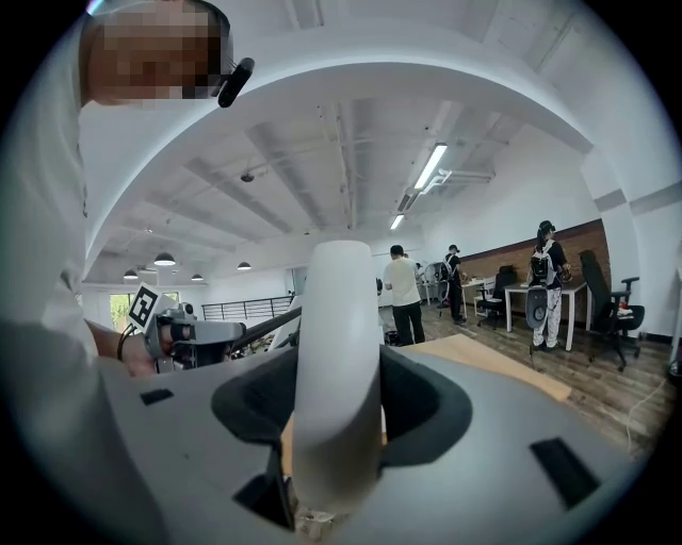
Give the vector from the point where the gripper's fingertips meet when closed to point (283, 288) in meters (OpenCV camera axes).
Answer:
(-2.224, 0.662, 6.040)

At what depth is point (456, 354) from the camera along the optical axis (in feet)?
2.25

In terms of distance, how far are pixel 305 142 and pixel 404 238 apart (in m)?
4.93

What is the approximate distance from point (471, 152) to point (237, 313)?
8712 millimetres

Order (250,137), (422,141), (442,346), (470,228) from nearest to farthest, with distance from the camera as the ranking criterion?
(442,346) → (250,137) → (422,141) → (470,228)

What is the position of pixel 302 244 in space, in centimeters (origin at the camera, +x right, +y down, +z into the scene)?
(-153.9, -107.4, 631.9)

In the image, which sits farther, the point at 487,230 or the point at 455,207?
the point at 455,207

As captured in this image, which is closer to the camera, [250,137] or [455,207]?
[250,137]

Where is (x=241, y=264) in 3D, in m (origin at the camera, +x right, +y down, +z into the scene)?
(-3.707, -0.242, 5.477)

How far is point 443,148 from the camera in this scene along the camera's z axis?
171.0 cm

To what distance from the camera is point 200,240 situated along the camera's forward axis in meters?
4.79

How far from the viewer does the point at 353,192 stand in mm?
3719

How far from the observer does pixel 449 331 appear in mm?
2602

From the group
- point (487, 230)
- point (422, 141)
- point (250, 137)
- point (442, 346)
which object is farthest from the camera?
point (487, 230)

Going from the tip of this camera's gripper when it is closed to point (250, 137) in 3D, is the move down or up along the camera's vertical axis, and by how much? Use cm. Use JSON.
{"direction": "up", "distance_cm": 209.6}

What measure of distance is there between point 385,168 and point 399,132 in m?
0.97

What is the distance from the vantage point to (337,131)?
1.86m

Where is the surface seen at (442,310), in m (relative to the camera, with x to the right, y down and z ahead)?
(2.954, 1.138, 4.126)

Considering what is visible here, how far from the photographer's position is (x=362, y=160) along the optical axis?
2.75 m

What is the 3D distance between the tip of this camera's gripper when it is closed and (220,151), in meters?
3.55

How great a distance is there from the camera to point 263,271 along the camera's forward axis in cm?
619.7

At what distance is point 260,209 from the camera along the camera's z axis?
435.9cm

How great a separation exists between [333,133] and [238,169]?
1994 millimetres

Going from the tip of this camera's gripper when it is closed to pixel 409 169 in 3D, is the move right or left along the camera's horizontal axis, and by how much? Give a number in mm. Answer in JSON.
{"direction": "right", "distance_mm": 1507}

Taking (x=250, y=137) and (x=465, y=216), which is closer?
(x=250, y=137)

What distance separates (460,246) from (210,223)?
7317mm

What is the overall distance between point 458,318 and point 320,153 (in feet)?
14.30
